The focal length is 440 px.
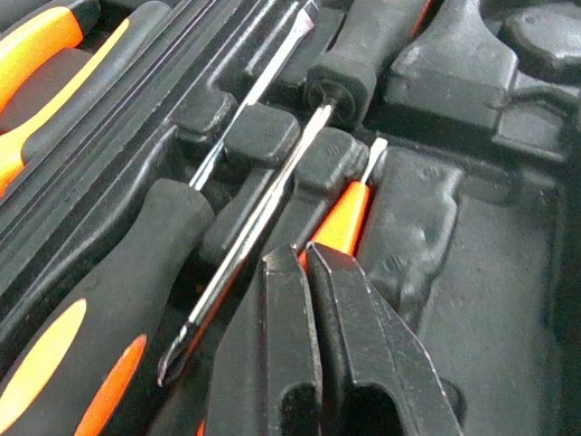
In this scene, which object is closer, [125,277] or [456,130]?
[125,277]

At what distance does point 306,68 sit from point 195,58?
0.118ft

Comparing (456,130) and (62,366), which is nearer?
(62,366)

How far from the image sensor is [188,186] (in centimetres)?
11.1

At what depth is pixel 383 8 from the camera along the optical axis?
14.5cm

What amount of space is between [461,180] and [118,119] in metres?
0.091

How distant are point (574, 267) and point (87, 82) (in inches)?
5.42

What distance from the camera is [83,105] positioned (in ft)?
0.401

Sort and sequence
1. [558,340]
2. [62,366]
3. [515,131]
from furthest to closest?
[515,131] > [558,340] > [62,366]

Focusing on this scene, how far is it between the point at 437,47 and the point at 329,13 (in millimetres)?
44

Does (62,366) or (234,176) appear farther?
(234,176)

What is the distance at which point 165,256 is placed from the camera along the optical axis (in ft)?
0.334

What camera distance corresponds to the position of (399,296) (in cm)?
9.6

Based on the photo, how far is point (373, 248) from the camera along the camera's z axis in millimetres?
102

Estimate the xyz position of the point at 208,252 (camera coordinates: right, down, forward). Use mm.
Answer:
(-20, 8, 108)

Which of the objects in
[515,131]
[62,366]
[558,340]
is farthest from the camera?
[515,131]

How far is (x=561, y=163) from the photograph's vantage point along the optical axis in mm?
125

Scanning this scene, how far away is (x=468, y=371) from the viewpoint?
0.331 feet

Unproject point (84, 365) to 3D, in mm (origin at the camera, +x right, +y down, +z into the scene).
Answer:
(-41, 29, 85)

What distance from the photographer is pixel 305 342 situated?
0.063m

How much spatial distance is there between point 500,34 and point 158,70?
111 mm

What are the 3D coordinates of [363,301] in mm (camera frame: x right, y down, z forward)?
(12, 14, 72)

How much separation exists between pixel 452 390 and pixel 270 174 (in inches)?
2.67
